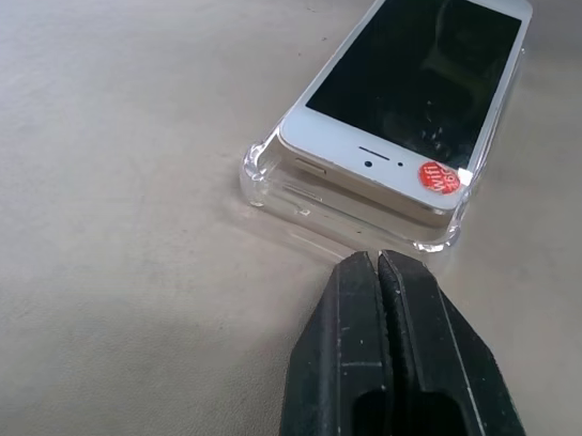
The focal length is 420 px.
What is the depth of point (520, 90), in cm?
15.8
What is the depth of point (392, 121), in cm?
11.8
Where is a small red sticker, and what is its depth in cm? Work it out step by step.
Position in the image: (438, 177)
Edges: (419, 169), (458, 187)
Size in pixels = sqrt((458 - 419)^2 + (187 - 169)^2) = 43 px
Physical size ≈ 1.1 cm
Distance = focal length * physical size / size in pixels = 420 * 1.1 / 43 = 10.7 cm
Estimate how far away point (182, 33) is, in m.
0.146
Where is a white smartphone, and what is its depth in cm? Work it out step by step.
Position in the image: (393, 123)
Edges: (337, 50), (495, 120)
Size in pixels = sqrt((495 - 337)^2 + (120 - 50)^2) = 173 px
Physical size ≈ 5.3 cm
Distance = focal length * physical size / size in pixels = 420 * 5.3 / 173 = 12.9 cm
